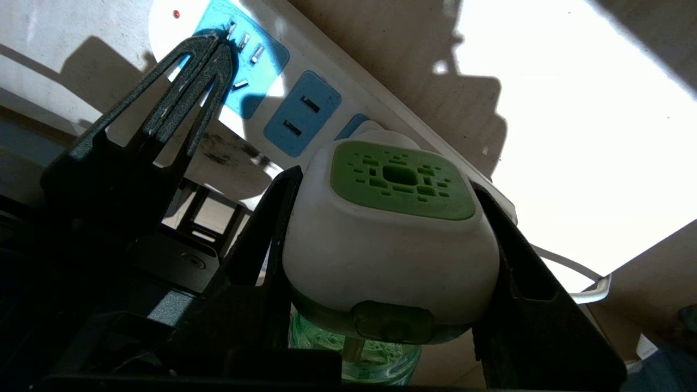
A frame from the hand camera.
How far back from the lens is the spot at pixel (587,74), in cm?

The range from the camera to the spot at pixel (587,74) is 16.7 centimeters.

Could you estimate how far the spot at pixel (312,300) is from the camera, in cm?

The spot at pixel (312,300) is at a depth of 7.7 centimeters.

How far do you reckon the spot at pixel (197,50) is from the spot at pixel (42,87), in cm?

From the spot at pixel (197,50) to the spot at pixel (42,87) it is 13.7 centimeters.

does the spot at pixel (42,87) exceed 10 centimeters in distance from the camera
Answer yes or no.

yes

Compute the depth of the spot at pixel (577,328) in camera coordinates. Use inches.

Along the camera's viewing axis, the spot at pixel (577,328) is 2.7 inches out.

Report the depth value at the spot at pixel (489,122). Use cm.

Relative to the camera, the spot at pixel (489,122) sits at a depth of 18.2 centimeters.

